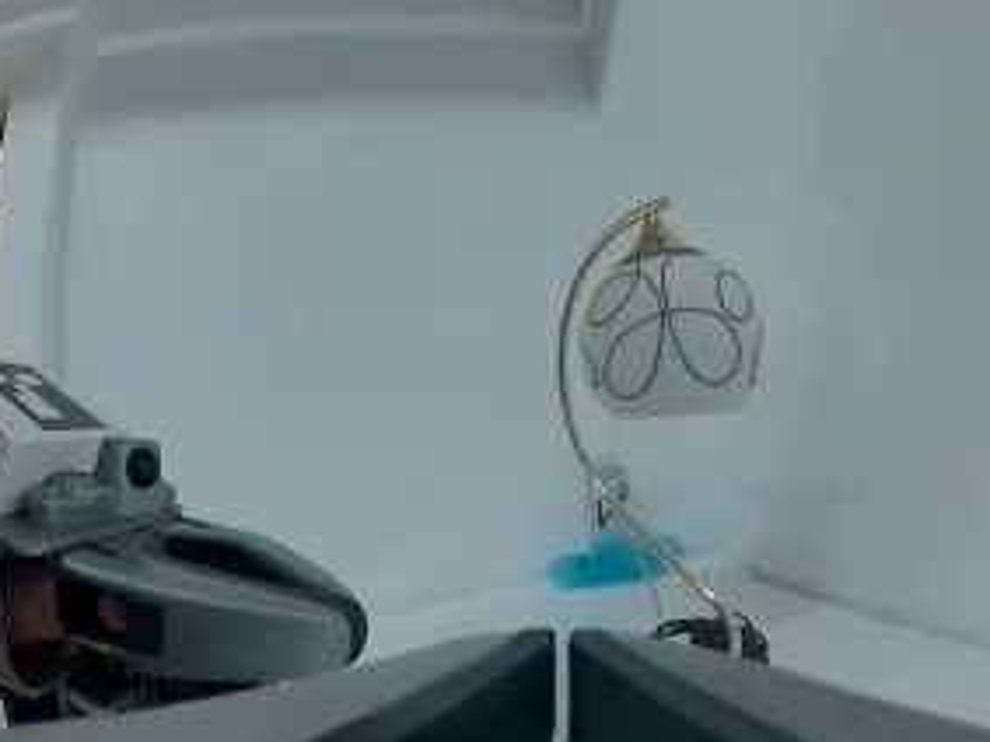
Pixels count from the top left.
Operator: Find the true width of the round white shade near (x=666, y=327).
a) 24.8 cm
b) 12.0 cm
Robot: b
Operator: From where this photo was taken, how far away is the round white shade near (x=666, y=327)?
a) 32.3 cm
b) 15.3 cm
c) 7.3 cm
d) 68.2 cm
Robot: a
